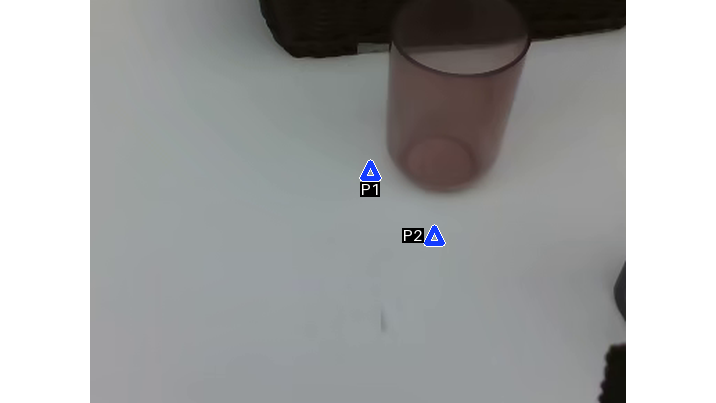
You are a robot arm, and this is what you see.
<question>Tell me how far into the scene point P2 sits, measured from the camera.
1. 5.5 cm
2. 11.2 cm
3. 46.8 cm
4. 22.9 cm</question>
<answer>3</answer>
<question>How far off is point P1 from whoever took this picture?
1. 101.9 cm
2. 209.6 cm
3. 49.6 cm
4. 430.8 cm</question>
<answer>3</answer>
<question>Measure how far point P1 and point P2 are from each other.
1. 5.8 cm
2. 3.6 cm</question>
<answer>1</answer>
